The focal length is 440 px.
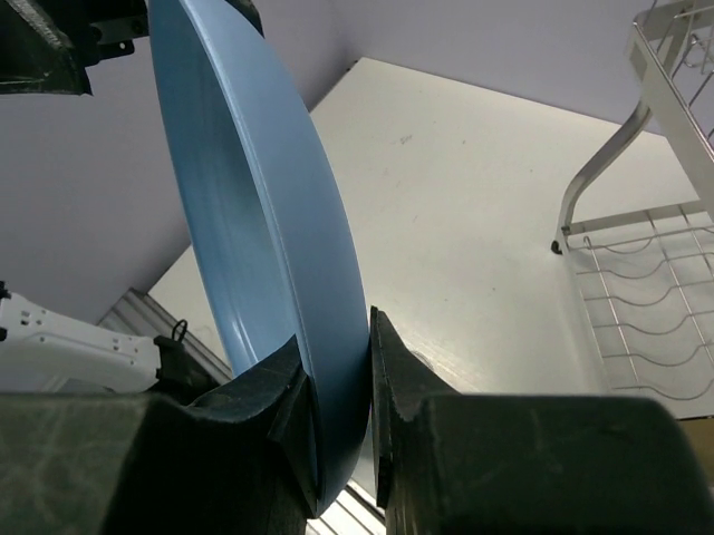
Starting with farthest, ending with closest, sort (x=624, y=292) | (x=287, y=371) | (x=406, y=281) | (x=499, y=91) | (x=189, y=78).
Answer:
(x=499, y=91), (x=406, y=281), (x=624, y=292), (x=189, y=78), (x=287, y=371)

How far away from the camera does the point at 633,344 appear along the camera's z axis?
0.53 metres

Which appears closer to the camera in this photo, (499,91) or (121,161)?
(121,161)

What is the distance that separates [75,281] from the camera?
767mm

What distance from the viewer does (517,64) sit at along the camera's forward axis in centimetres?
76.5

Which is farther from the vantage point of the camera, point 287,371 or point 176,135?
point 176,135

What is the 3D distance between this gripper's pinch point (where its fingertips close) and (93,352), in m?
0.46

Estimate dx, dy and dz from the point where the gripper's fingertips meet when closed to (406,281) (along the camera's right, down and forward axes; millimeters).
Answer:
(70, 7, 548)

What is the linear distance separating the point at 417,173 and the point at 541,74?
0.27 meters

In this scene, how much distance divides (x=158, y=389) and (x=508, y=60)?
2.521 ft

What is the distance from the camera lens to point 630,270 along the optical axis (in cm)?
58.0

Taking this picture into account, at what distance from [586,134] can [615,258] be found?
0.25m

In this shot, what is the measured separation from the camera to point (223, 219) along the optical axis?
0.24 m

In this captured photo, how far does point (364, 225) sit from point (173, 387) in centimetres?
39.5

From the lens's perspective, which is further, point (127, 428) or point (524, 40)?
point (524, 40)

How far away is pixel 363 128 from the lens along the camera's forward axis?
0.90 metres

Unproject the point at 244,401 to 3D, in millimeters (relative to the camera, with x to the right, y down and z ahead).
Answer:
(-20, 23, 72)

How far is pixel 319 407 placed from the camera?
9.7cm

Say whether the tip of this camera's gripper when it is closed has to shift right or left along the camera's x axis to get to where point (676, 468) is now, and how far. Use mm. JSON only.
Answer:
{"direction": "right", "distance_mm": 27}

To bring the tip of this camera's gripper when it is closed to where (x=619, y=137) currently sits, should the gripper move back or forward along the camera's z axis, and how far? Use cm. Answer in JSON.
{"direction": "forward", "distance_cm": 30.6}

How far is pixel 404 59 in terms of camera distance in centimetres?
93.4

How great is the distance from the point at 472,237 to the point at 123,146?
599mm

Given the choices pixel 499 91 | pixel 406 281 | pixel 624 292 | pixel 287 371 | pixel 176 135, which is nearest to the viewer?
pixel 287 371

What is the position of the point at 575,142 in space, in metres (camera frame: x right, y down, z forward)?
(0.352, -0.208, 0.734)

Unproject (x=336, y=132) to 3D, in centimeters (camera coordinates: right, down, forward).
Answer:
(-6.2, -27.8, 91.4)

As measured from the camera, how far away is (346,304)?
0.11m

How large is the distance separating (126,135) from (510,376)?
711 millimetres
